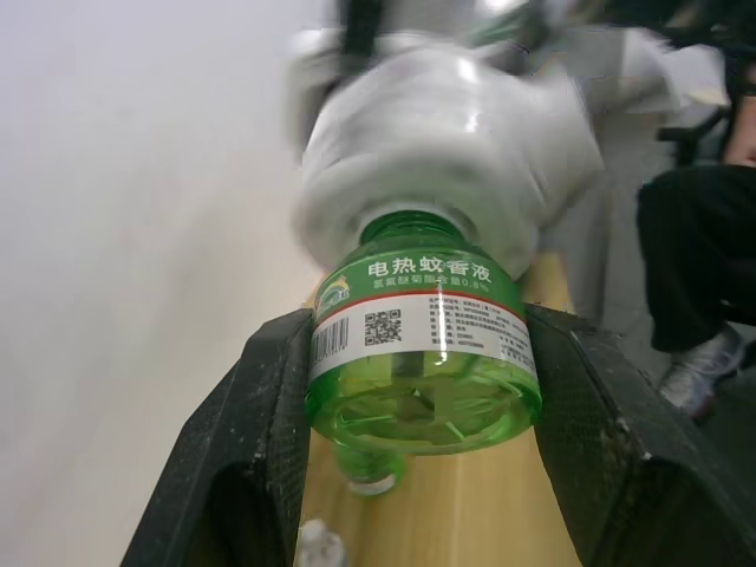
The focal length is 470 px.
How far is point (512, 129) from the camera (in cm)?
10.5
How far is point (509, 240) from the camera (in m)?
0.103
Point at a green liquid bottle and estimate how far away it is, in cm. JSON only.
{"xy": [423, 371], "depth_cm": 6.9}
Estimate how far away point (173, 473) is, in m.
0.058
